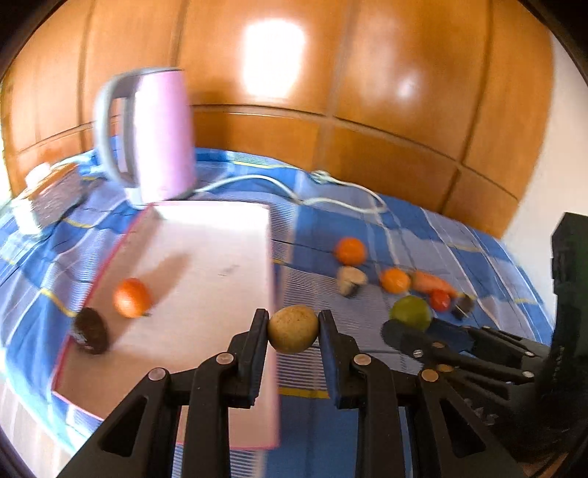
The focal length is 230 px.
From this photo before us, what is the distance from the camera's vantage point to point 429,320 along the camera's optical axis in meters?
0.14

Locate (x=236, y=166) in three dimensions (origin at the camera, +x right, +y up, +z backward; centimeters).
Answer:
(-12.8, 20.6, -48.4)

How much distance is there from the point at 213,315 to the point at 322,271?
0.474 ft

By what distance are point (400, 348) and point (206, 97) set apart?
1.879 feet

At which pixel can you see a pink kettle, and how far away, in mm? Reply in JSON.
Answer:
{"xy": [154, 132], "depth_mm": 256}

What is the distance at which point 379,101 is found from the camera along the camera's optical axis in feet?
1.29

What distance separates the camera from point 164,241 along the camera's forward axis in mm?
271

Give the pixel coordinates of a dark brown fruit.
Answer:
(91,331)

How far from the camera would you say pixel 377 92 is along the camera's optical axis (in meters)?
0.38

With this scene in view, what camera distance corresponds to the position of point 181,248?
0.875ft

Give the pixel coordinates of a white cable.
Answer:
[320,176]

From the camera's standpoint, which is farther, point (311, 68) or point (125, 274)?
point (311, 68)

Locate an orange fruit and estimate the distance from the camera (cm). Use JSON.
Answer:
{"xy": [131, 298], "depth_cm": 16.4}

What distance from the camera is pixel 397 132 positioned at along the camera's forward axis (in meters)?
0.43

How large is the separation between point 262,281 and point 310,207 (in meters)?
0.17

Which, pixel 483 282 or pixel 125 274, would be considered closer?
pixel 125 274

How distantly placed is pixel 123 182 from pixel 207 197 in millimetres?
152

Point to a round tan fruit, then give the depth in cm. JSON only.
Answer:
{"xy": [293, 330], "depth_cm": 10.4}

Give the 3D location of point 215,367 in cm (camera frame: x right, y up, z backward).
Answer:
(-2.7, -4.0, -7.1)

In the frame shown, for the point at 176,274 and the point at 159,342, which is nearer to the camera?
the point at 159,342

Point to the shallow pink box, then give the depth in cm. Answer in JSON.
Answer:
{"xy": [206, 257], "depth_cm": 26.1}

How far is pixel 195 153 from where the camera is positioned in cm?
45.7

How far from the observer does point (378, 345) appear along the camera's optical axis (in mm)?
207
